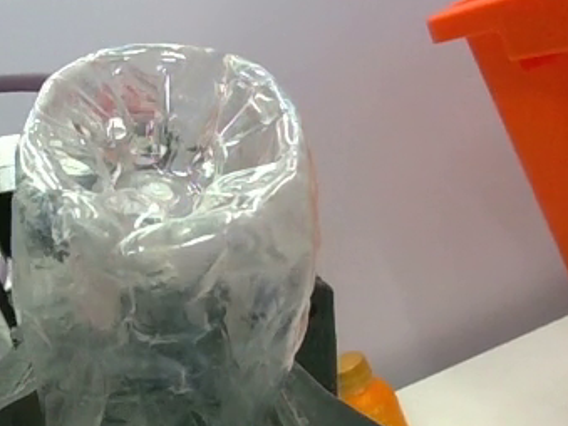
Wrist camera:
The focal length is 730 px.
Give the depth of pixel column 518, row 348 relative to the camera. about 83.3 cm
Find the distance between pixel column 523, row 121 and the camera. about 51.6 cm
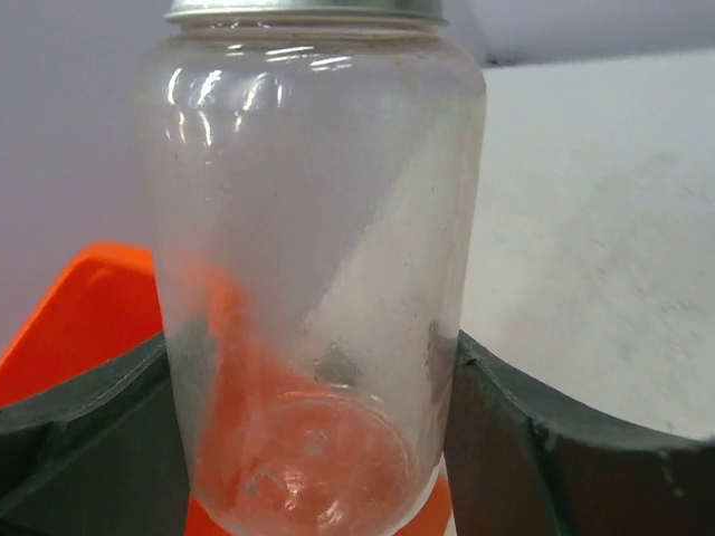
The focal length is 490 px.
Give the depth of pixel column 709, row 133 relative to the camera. about 57.7 cm
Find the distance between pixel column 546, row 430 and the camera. about 6.8 cm
